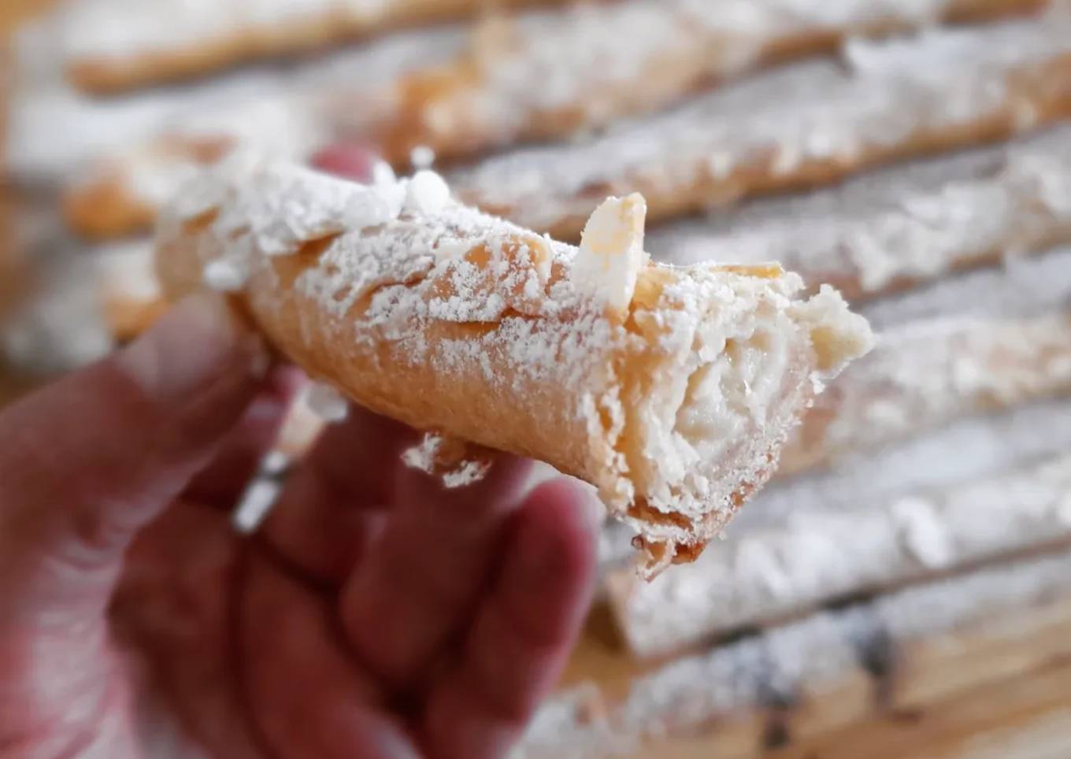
Input: gripper aperture needed for the rolled pastry seen at <521, 333>? I need it in cm. Leave out the unit.
Output: 2.9
Input: Length of the cream filling seen at <710, 417>? I need it in cm. Leave out the unit.
Output: 2.3
Input: What's the distance from my viewpoint to the cream filling seen at <710, 417>? I need it in cm. Leave out the unit.
Output: 14.7
Input: Report the point-to-point distance between the rolled pastry seen at <521, 333> and the cream filling seen at <710, 417>. I need it in cm. Leave out the unit.
Output: 2.2
